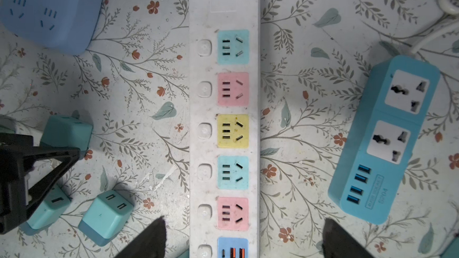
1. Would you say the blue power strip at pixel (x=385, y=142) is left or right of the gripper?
right
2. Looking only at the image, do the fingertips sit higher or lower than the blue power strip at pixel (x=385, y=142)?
lower
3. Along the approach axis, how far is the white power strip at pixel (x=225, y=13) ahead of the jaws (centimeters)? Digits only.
16.0
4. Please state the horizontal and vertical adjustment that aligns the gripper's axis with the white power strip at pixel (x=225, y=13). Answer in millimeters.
18 left and 103 up
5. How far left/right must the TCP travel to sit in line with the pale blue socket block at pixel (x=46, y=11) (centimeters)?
22.8 left
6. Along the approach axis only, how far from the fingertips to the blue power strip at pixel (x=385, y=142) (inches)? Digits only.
3.7
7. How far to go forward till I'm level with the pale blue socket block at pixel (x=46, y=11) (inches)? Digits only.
7.2
